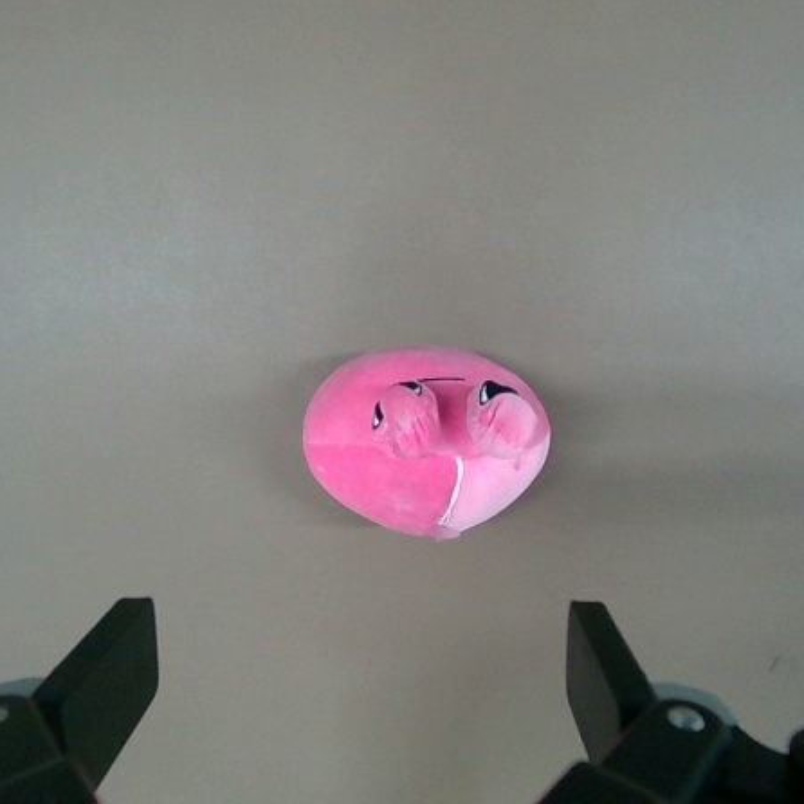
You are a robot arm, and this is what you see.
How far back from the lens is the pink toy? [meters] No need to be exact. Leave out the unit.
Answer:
0.45
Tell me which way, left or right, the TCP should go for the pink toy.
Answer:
right
